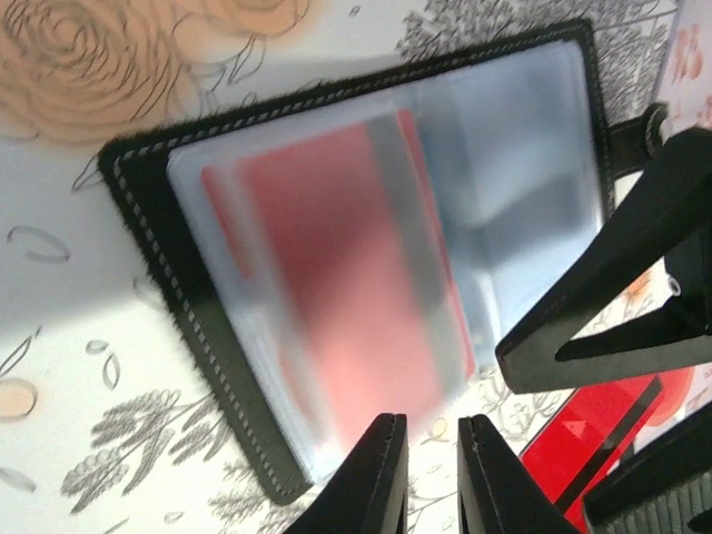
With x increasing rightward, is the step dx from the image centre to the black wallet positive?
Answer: no
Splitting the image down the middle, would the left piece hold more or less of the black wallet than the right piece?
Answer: more
